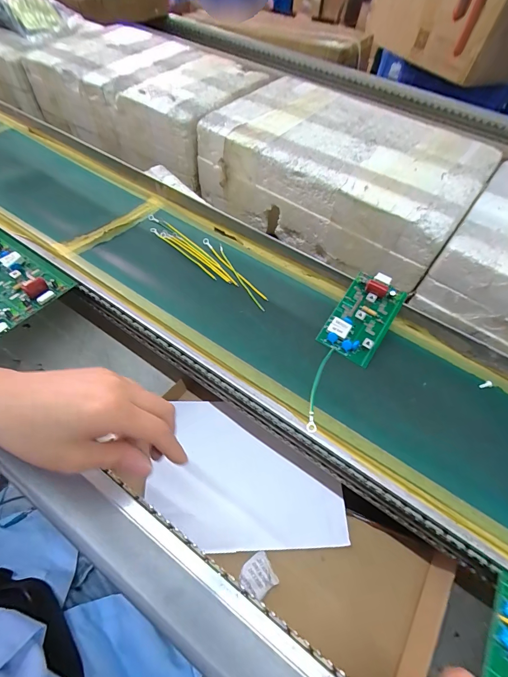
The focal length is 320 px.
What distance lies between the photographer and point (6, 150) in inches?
23.51

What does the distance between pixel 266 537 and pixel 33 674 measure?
20.7cm

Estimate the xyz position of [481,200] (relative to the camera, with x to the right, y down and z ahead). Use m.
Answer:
(0.341, -0.207, 0.475)

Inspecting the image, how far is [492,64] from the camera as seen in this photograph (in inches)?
42.24

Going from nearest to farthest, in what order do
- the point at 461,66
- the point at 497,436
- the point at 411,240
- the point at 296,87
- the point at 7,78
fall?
the point at 497,436, the point at 411,240, the point at 296,87, the point at 7,78, the point at 461,66

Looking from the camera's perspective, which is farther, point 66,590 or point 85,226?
point 85,226

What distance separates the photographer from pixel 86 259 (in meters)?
0.422

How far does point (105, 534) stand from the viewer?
252mm

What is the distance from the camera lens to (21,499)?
0.430 meters

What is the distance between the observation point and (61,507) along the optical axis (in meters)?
0.260

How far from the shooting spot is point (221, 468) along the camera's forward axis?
1.269ft

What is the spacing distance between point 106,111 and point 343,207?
54.8cm

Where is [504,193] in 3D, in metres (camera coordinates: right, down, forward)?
(0.386, -0.224, 0.488)

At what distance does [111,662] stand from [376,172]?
67.2 centimetres

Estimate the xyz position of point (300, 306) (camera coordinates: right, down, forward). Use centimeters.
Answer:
(6.0, -4.1, 41.1)

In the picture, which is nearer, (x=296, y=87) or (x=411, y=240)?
(x=411, y=240)

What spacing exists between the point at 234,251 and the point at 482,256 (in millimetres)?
331

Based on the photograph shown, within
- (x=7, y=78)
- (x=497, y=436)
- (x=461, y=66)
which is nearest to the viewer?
(x=497, y=436)

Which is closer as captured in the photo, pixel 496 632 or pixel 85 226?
pixel 496 632

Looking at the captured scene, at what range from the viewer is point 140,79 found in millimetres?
650

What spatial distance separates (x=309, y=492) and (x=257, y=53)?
1418 millimetres

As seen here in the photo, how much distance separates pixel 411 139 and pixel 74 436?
66.9cm

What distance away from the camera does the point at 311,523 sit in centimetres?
35.3
